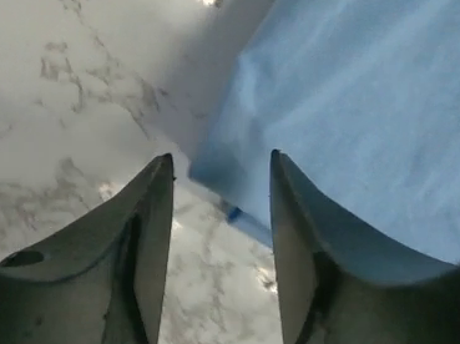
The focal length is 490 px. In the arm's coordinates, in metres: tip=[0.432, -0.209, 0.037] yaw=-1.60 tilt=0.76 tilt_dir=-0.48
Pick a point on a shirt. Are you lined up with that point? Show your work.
Shirt: at (443, 77)
Spot straight below the gripper: (214, 161)
Offset right in the picture ≈ 0.094 m
Offset up in the picture ≈ 0.020 m
Picture right, in the arm's axes = (cos(yaw), sin(yaw)) = (cos(-1.60), sin(-1.60)) = (-0.029, -1.000)
Picture up, in the arm's axes = (-sin(yaw), cos(yaw)) = (1.000, -0.029)
Move = offset right * picture right + offset up * picture up = 0.094 * (-0.029, -1.000) + 0.020 * (1.000, -0.029) = (0.017, -0.095) m
Target = tip + move = (0.432, -0.209) + (0.017, -0.095) = (0.449, -0.304) m
Length of the move = sqrt(0.017^2 + (-0.095)^2) = 0.097 m
Lined up (within 0.02 m)? 0.097 >= 0.02, so no
